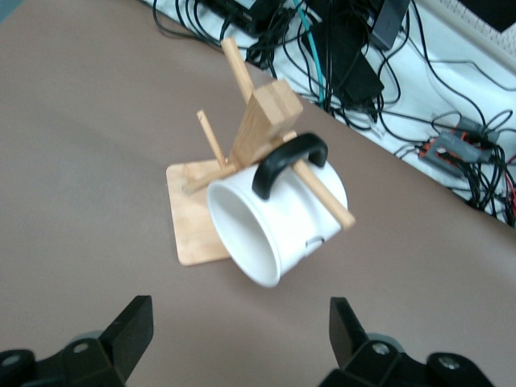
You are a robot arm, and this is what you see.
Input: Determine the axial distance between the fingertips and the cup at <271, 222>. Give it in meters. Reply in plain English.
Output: The axial distance from the jaws to the cup at <271, 222> is 0.059 meters.
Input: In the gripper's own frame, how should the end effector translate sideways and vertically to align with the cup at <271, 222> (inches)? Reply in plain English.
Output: The alignment correction needed for the cup at <271, 222> in the gripper's frame is 0.7 inches right and 1.6 inches up.
